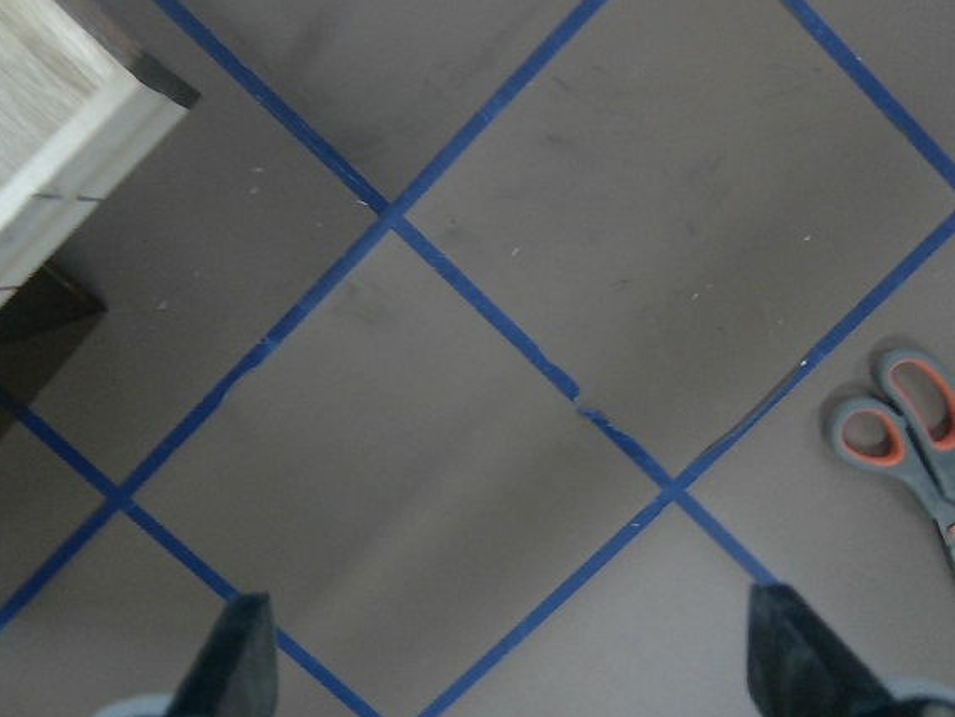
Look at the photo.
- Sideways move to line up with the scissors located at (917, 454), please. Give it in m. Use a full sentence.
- I need to move sideways to line up with the scissors located at (917, 454), and the move is 0.269 meters right.
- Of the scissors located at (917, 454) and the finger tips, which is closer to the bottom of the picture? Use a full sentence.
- The finger tips are nearer the bottom of the picture than the scissors located at (917, 454).
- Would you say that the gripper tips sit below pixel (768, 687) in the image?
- No.
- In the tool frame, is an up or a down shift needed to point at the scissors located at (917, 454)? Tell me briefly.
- The gripper should go down.
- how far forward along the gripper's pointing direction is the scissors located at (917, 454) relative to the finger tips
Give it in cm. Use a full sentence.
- The approach-axis offset between the TCP and the scissors located at (917, 454) is 30.1 centimeters.
